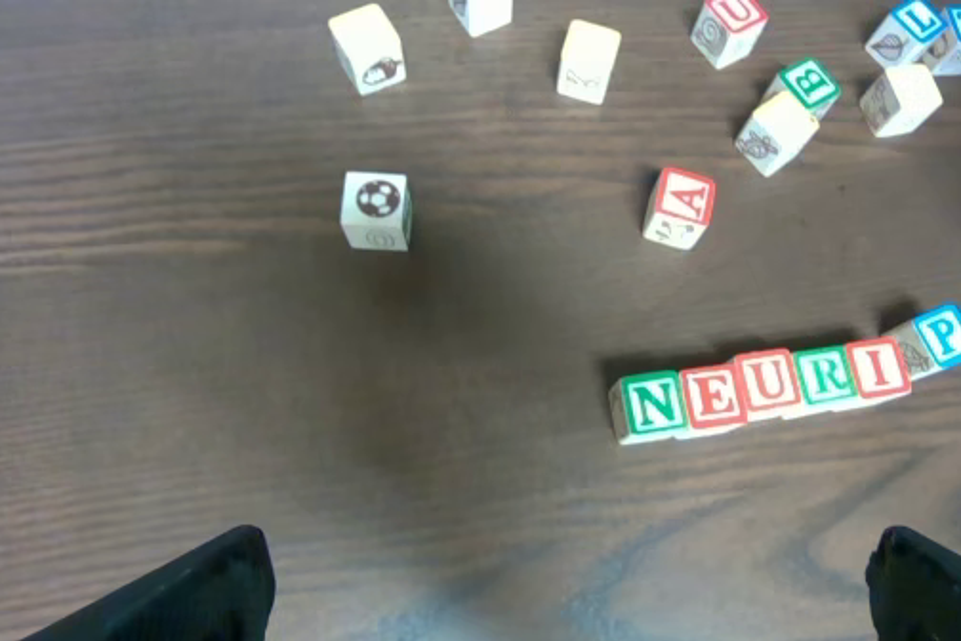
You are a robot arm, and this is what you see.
To grasp the cube near 376,206, what opening width is needed (cm)? Round it. Answer: about 3 cm
